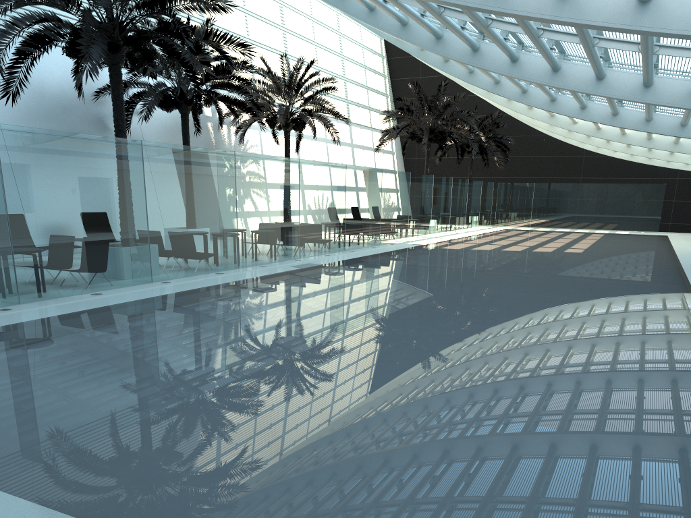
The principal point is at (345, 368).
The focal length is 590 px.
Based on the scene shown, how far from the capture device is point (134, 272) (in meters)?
11.2

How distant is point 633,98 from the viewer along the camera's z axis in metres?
12.4

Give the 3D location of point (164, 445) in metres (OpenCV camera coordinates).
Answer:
(-1.32, 0.56, 4.30)

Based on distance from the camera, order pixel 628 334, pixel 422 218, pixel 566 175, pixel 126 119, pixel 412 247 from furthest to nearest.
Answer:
pixel 566 175 → pixel 422 218 → pixel 412 247 → pixel 126 119 → pixel 628 334

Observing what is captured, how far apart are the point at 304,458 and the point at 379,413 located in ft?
3.52

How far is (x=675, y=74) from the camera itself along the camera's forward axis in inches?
475

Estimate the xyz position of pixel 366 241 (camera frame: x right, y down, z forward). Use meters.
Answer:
(0.71, -4.40, 20.31)

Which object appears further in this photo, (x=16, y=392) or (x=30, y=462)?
(x=16, y=392)

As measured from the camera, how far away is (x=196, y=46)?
10.5m

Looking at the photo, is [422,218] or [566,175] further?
[566,175]

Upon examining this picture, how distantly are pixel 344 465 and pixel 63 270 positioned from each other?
25.6 feet

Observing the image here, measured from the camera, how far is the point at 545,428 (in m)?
4.75

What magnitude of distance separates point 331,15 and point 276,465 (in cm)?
3449

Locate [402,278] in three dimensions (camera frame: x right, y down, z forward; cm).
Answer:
(128, -201, 1320)

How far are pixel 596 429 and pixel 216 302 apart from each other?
6879mm

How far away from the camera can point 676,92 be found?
39.6 feet

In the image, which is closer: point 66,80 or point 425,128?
point 66,80

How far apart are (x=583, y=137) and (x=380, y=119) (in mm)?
13176

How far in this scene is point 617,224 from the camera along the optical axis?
112 ft

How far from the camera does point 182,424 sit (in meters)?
4.69

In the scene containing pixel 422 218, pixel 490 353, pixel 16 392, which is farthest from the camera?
pixel 422 218

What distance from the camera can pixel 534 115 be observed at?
2430cm

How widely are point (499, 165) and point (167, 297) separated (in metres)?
28.5
